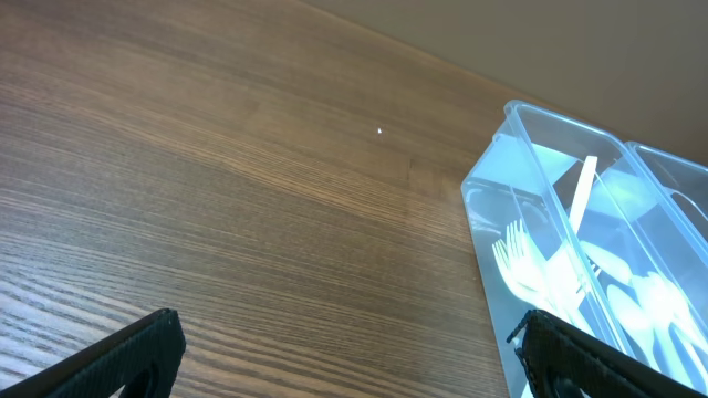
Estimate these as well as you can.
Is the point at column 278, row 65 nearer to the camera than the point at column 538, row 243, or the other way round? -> point at column 538, row 243
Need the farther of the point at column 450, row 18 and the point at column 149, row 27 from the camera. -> point at column 450, row 18
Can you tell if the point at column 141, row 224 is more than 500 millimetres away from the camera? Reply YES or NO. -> NO
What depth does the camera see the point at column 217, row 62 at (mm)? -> 371
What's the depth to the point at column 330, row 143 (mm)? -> 350
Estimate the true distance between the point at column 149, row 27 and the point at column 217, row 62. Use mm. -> 81
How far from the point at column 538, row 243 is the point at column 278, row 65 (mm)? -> 323
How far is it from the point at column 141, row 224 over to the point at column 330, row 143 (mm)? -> 180
